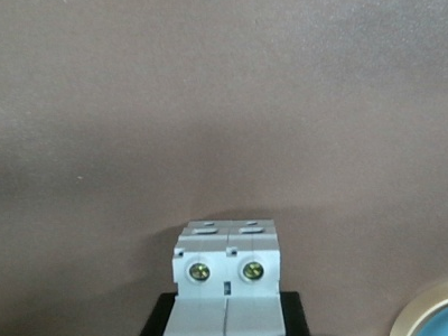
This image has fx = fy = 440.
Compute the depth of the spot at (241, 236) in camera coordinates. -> approximately 15.8 centimetres
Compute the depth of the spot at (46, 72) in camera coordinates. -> approximately 17.5 centimetres
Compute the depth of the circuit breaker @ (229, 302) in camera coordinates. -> approximately 14.2 centimetres
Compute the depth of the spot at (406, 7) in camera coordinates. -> approximately 16.6 centimetres
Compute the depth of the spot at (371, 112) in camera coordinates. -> approximately 17.4 centimetres
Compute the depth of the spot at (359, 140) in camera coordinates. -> approximately 17.6 centimetres
